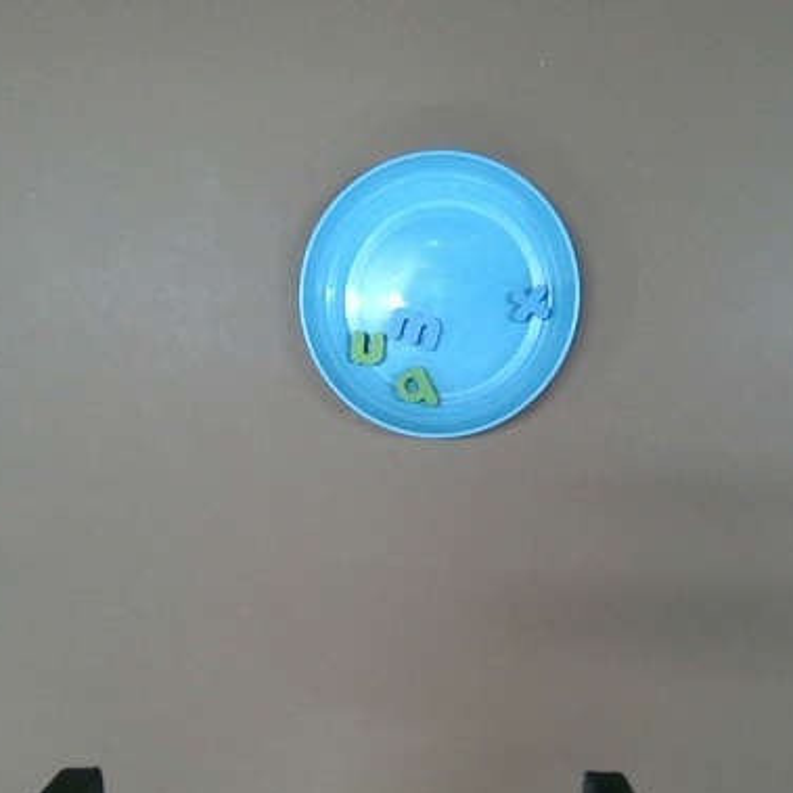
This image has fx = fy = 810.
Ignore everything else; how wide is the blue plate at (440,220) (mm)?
That'd be about 201mm.

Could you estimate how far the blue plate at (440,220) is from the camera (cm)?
That's 58.3cm.

